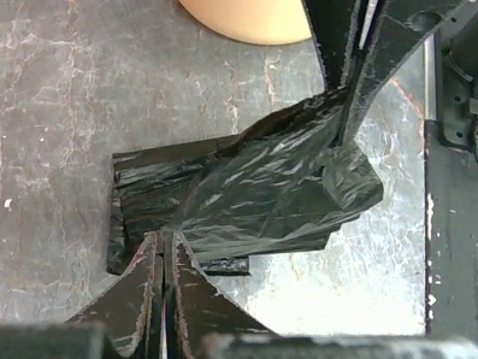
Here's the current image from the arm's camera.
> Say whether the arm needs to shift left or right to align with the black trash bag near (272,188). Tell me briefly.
Right, judging by the image.
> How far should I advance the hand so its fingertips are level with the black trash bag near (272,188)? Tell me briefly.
About 0.03 m, forward only.
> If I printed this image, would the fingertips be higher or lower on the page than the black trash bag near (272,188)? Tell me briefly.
In the image, the fingertips appear lower than the black trash bag near (272,188).
